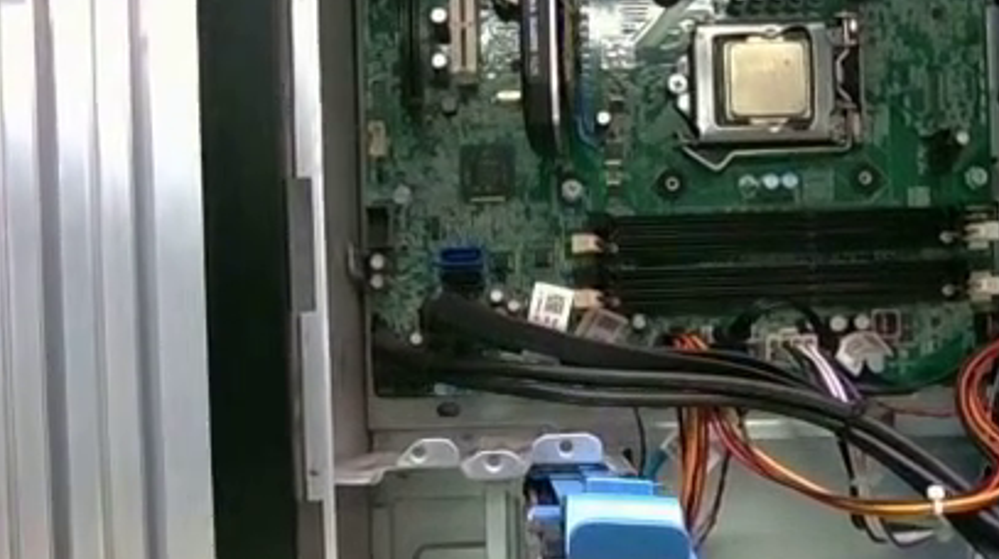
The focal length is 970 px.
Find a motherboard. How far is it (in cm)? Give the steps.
Location: (676, 67)
Opposite edges: (366, 96), (990, 96)
Size in pixels = 990 - 366 = 624 px
Physical size ≈ 24.1 cm
Depth = focal length × physical size / size in pixels = 970 × 24.1 / 624 = 37.5 cm
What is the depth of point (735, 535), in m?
0.393
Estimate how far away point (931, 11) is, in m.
0.373
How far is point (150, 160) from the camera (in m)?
0.395
